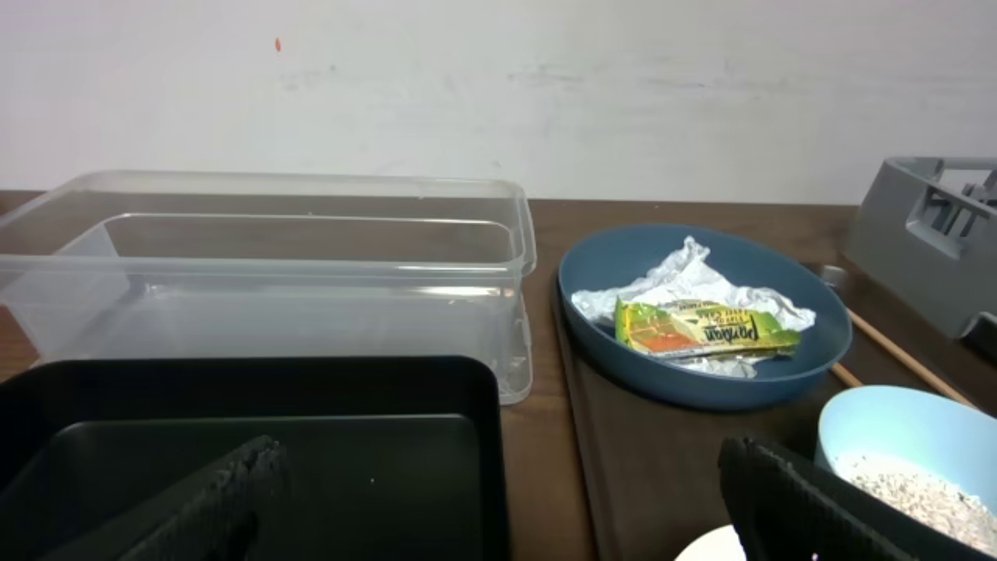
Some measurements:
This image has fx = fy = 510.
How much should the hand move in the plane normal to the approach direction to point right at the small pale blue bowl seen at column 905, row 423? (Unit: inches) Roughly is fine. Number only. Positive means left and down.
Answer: (-9, 5)
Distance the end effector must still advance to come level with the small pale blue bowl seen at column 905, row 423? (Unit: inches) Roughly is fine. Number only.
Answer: 6
